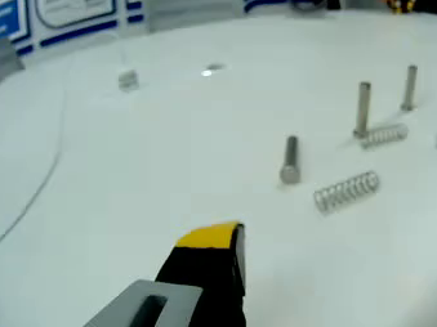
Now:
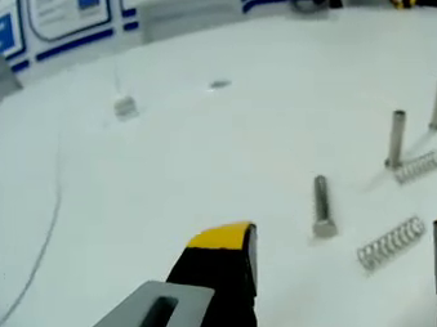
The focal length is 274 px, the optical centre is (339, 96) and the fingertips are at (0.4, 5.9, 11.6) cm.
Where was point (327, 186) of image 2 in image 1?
[298, 144]
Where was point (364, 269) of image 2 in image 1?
[319, 211]
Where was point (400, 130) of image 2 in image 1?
[366, 101]
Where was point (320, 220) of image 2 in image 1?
[286, 166]
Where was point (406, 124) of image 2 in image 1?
[371, 94]
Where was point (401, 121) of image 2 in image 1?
[367, 92]
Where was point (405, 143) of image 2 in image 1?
[372, 114]
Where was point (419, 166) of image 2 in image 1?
[384, 136]
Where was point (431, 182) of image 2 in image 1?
[394, 150]
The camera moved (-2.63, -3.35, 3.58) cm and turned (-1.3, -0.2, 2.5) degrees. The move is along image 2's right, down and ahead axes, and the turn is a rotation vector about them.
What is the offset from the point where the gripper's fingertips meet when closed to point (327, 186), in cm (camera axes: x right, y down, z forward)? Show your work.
Match in image 1: (298, 144)
Lens distortion: small
Corrected for the turn = (298, 144) rotated by (1.3, 0.2, -2.5) degrees = (301, 139)
Disparity in y = 139 - 186 = -47 px
Pixels from centre = 139 - 96 = 43 px
Depth = (focal length * move down - pixels from centre * move ahead) / disparity = (274 * (-3.35) - 43 * 3.58) / (-47) = (-917.9 - 153.94) / (-47) = -1071.84 / (-47) = 22.8 cm
Right of the camera ≈ -1.0 cm
Down from the camera ≈ 7.8 cm
From the fingertips = (right, down, depth) - fingertips = (-1.0, 7.8, 22.8) - (0.4, 5.9, 11.6) = (-1.4, 1.9, 11.2) cm
Between the fingers? no
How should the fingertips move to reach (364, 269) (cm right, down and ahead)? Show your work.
Match in image 1: (319, 211)
Lens distortion: too large to triangulate
Depth by eye ≈ 15.4 cm
Right of the camera ≈ 1.6 cm
Down from the camera ≈ 11.4 cm
From the fingertips = (right, down, depth) - fingertips = (1.6, 11.4, 15.4) - (0.4, 5.9, 11.6) = (1.2, 5.5, 3.8) cm
Between the fingers? no
